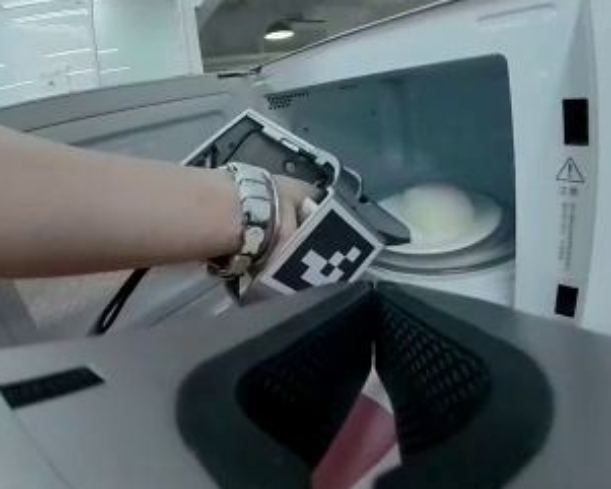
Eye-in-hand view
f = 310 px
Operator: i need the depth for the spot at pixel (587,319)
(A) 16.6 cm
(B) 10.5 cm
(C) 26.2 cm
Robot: B
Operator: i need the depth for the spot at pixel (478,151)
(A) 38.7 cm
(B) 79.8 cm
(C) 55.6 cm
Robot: A
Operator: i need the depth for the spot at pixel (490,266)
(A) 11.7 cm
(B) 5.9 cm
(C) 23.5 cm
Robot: C
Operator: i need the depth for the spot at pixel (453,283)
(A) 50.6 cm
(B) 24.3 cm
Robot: B
